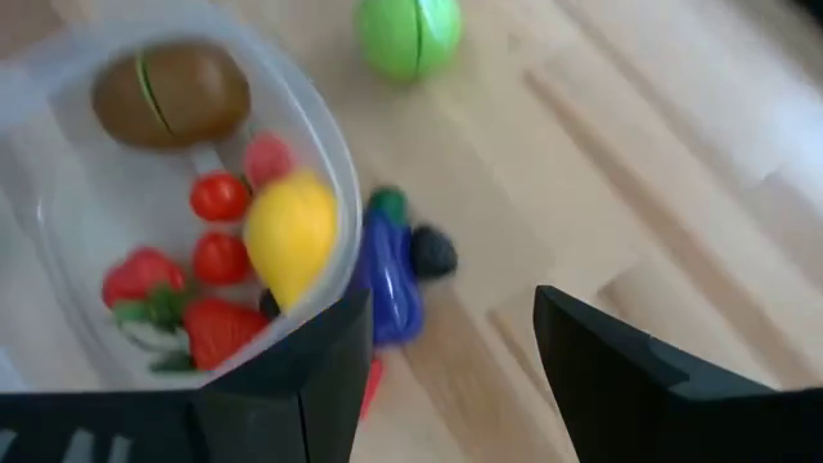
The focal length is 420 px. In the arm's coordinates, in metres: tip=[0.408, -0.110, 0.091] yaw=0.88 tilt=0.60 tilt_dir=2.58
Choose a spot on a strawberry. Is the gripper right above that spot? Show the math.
Strawberry: at (221, 329)
Going straight down, the gripper lands at: (457, 318)
Offset right in the picture ≈ -0.100 m
Offset up in the picture ≈ -0.006 m
Picture right, in the arm's axes = (cos(yaw), sin(yaw)) = (cos(0.88), sin(0.88)) = (0.637, 0.771)
Picture up, in the arm's axes = (-sin(yaw), cos(yaw)) = (-0.771, 0.637)
Move = offset right * picture right + offset up * picture up = -0.100 * (0.637, 0.771) + (-0.006) * (-0.771, 0.637) = (-0.059, -0.081) m
Target = tip + move = (0.408, -0.110) + (-0.059, -0.081) = (0.349, -0.191) m
Distance to move = sqrt((-0.059)^2 + (-0.081)^2) = 0.100 m
Lined up (within 0.02 m)? 0.100 >= 0.02, so no
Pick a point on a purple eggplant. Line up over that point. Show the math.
Purple eggplant: at (387, 286)
Going straight down, the gripper lands at: (457, 318)
Offset right in the picture ≈ -0.031 m
Offset up in the picture ≈ 0.012 m
Picture right, in the arm's axes = (cos(yaw), sin(yaw)) = (cos(0.88), sin(0.88)) = (0.637, 0.771)
Picture up, in the arm's axes = (-sin(yaw), cos(yaw)) = (-0.771, 0.637)
Move = offset right * picture right + offset up * picture up = -0.031 * (0.637, 0.771) + 0.012 * (-0.771, 0.637) = (-0.029, -0.016) m
Target = tip + move = (0.408, -0.110) + (-0.029, -0.016) = (0.379, -0.126) m
Distance to move = sqrt((-0.029)^2 + (-0.016)^2) = 0.033 m
Lined up before the move (within 0.02 m)? 0.033 >= 0.02, so no
